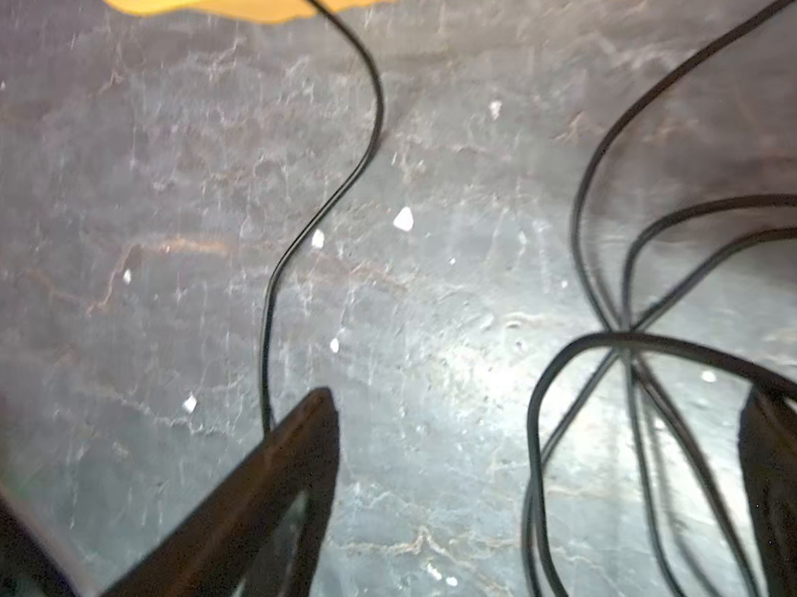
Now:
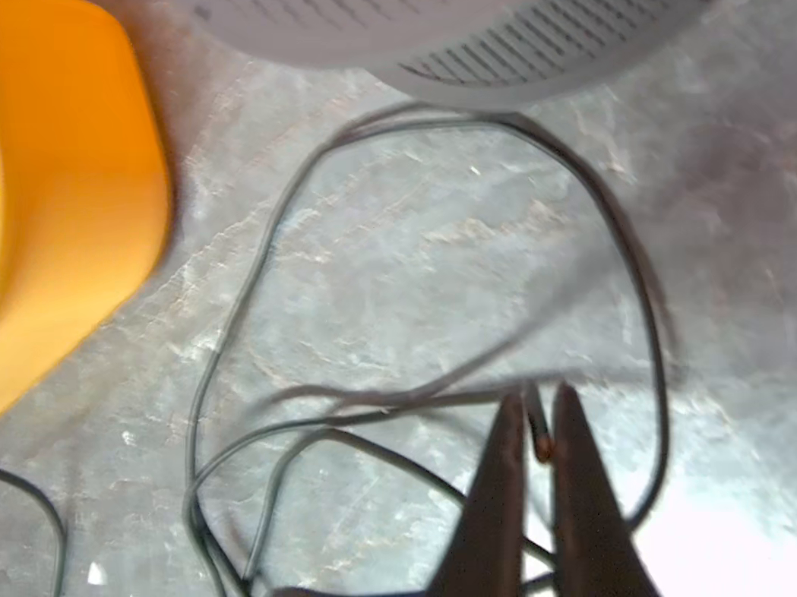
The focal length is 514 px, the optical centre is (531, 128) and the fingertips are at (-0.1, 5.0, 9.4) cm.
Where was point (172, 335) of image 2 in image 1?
[608, 28]
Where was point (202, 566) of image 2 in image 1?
[569, 276]
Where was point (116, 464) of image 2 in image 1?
[471, 129]
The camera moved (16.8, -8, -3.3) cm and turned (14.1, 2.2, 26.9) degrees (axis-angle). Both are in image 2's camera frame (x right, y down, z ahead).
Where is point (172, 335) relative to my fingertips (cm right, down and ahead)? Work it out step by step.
In image 1: (608, 28)
Lens distortion: small
Without the rotation = (608, 28) rotated by (-14.1, -2.2, -26.9) degrees = (564, 133)
Parallax in x = 564 - 172 = 392 px
Pixels from centre = 564 - 531 = 33 px
Depth = (focal length · move right - pixels from centre · move ahead) / parallax = (514 · 16.8 - 33 · (-3.3)) / 392 = (8635.2 - (-108.9)) / 392 = 8744.1 / 392 = 22.3 cm
Right of the camera ≈ -15.6 cm
Down from the camera ≈ 8.5 cm
Offset = (right, down, depth) - fingertips = (-15.6, 8.5, 22.3) - (-0.1, 5.0, 9.4) = (-15.5, 3.5, 12.9) cm
Would the fingertips close on that exact spot? no
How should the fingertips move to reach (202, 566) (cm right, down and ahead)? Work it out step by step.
In image 1: (569, 276)
Lens distortion: small
Without the rotation = (569, 276) rotated by (-14.1, -2.2, -26.9) degrees = (653, 387)
Parallax in x = 653 - 202 = 451 px
Pixels from centre = 653 - 531 = 122 px
Depth = (focal length · move right - pixels from centre · move ahead) / parallax = (514 · 16.8 - 122 · (-3.3)) / 451 = (8635.2 - (-402.6)) / 451 = 9037.8 / 451 = 20.0 cm
Right of the camera ≈ -12.9 cm
Down from the camera ≈ 16.1 cm
Offset = (right, down, depth) - fingertips = (-12.9, 16.1, 20.0) - (-0.1, 5.0, 9.4) = (-12.8, 11.1, 10.6) cm
Would the fingertips close on that exact spot? no
